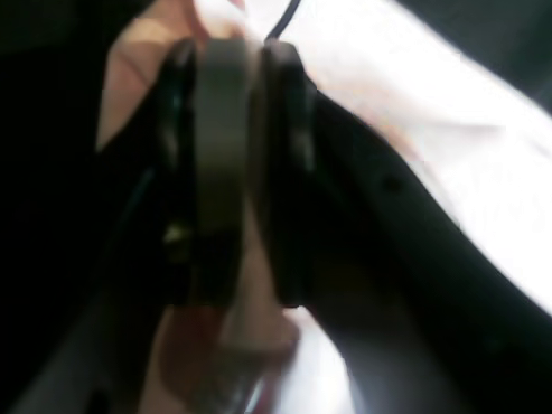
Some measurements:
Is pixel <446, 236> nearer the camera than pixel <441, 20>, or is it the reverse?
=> Pixel <446, 236>
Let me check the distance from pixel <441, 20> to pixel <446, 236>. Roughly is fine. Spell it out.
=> Thirteen centimetres
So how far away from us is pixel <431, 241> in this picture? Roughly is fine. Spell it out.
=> Seven centimetres
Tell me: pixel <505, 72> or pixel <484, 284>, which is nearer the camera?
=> Pixel <484, 284>
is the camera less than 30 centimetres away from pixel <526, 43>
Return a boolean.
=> True
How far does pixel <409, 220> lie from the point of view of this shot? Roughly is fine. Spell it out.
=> Seven centimetres
